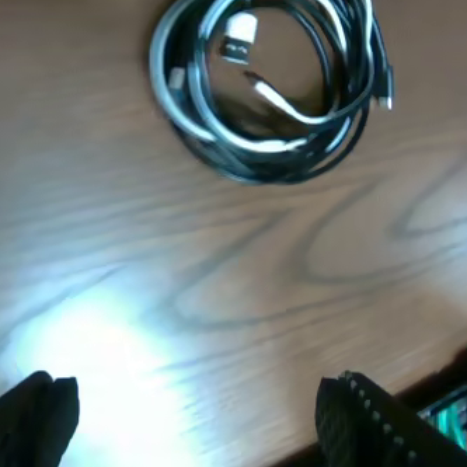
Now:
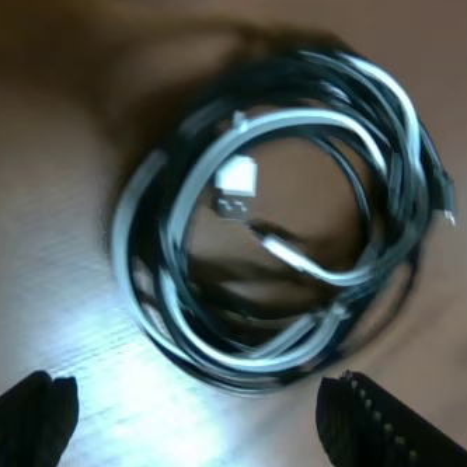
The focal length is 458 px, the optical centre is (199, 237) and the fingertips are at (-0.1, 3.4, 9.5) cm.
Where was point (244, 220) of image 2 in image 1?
[244, 68]
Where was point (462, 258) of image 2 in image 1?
[393, 145]
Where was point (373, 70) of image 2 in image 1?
out of view
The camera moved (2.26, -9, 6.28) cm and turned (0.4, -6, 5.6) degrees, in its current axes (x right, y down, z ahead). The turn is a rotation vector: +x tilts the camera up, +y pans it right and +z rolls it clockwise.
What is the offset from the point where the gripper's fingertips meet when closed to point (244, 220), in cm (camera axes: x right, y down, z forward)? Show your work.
Match in image 1: (244, 68)
Lens distortion: small
With the camera's turn undone = (244, 68) rotated by (-0.4, 6, -5.6) degrees = (276, 63)
Shift in y = 63 - 220 = -157 px
Pixels from centre = 63 - 237 = -174 px
Depth = (focal length * move down - pixels from centre * move ahead) / shift = (458 * (-9) - (-174) * 6.28) / (-157) = (-4122 - (-1092.72)) / (-157) = -3029.28 / (-157) = 19.3 cm
Right of the camera = (x - centre x) * depth / focal length = (244 - 199) * 19.3 / 458 = 1.9 cm
Down from the camera = (y - centre y) * depth / focal length = (220 - 237) * 19.3 / 458 = -0.7 cm
Offset = (right, down, depth) - fingertips = (1.9, -0.7, 19.3) - (-0.1, 3.4, 9.5) = (2.0, -4.1, 9.8) cm
Between the fingers? no
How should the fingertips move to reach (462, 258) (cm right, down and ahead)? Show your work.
Match in image 1: (393, 145)
Lens distortion: small
With the camera's turn undone = (393, 145) rotated by (-0.4, 6, -5.6) degrees = (441, 122)
Shift in y = 122 - 258 = -136 px
Pixels from centre = 122 - 237 = -115 px
Depth = (focal length * move down - pixels from centre * move ahead) / shift = (458 * (-9) - (-115) * 6.28) / (-136) = (-4122 - (-722.2)) / (-136) = -3399.8 / (-136) = 25.0 cm
Right of the camera ≈ 14.5 cm
Down from the camera ≈ 1.2 cm
Offset = (right, down, depth) - fingertips = (14.5, 1.2, 25.0) - (-0.1, 3.4, 9.5) = (14.6, -2.2, 15.5) cm
Between the fingers? no
